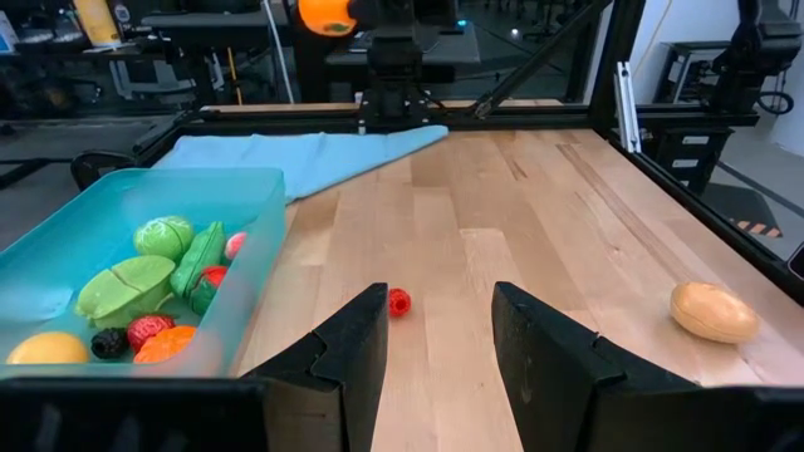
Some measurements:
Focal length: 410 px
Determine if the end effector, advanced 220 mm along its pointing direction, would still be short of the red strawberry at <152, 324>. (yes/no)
No

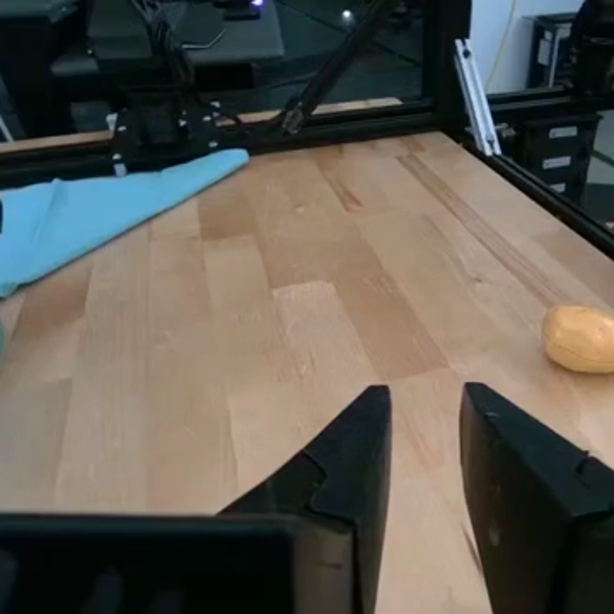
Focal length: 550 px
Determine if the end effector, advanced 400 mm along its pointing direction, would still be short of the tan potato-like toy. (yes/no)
No

